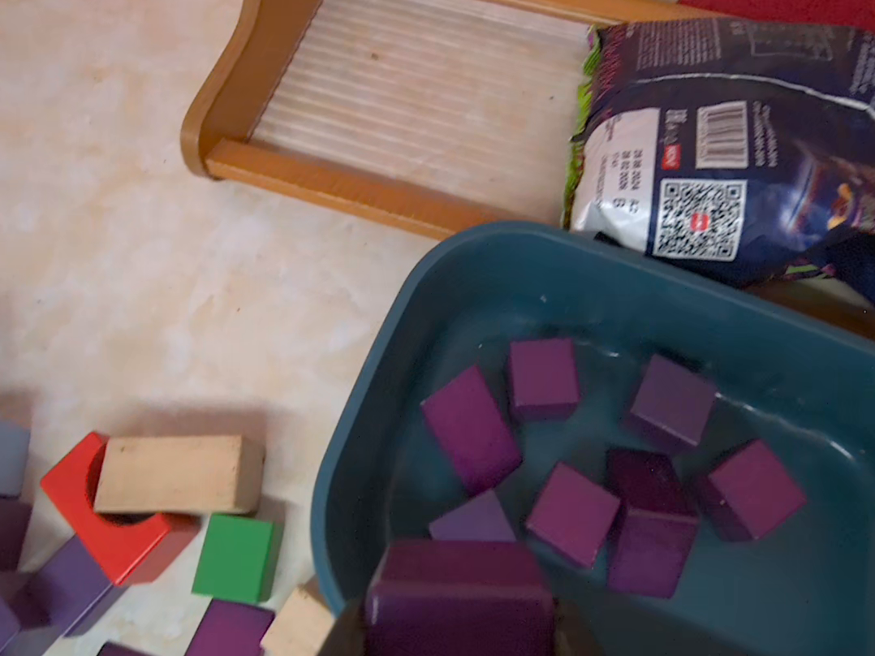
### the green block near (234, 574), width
3.2cm

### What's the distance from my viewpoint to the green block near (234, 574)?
23.2cm

